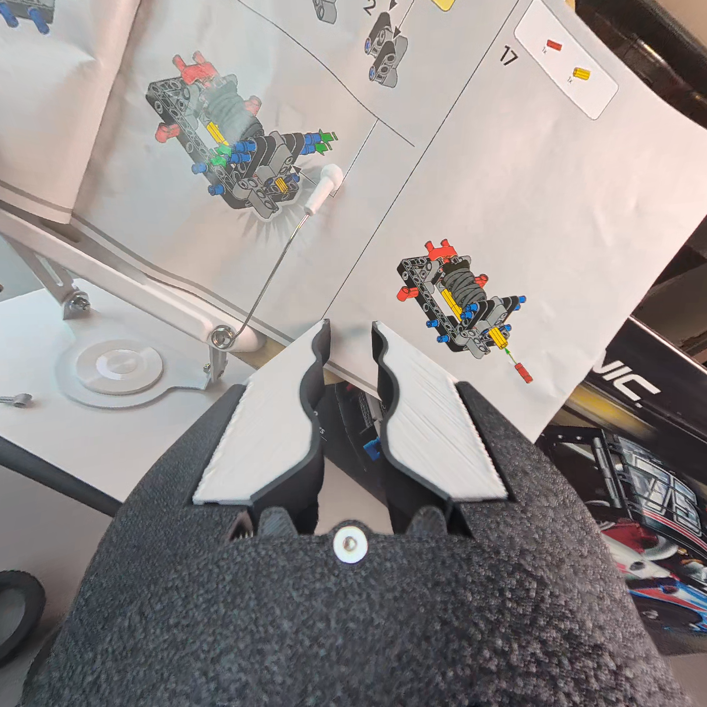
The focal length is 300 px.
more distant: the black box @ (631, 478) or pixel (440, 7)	The black box @ (631, 478)
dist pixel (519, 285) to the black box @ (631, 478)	16.2 cm
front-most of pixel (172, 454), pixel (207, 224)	Pixel (172, 454)
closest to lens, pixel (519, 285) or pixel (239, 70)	Pixel (239, 70)
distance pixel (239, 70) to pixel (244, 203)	4.8 cm
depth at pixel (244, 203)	12.9 cm
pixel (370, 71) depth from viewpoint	11.8 cm
